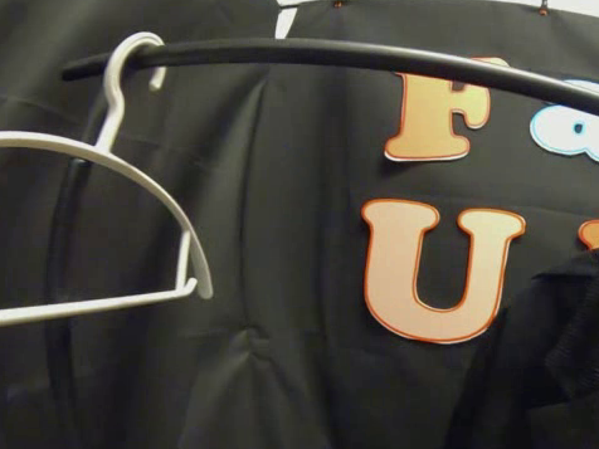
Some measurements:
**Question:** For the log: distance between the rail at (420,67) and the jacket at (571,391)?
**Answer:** 25.1 centimeters

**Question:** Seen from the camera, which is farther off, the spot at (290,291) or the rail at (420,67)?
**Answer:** The spot at (290,291)

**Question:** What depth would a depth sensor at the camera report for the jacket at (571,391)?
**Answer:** 19.3 centimeters

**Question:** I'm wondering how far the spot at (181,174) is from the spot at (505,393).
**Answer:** 69.6 centimeters

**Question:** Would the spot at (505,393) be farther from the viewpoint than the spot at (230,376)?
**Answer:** No

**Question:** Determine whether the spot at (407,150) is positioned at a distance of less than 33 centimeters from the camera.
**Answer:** No

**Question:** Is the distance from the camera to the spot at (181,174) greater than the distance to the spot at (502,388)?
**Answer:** Yes

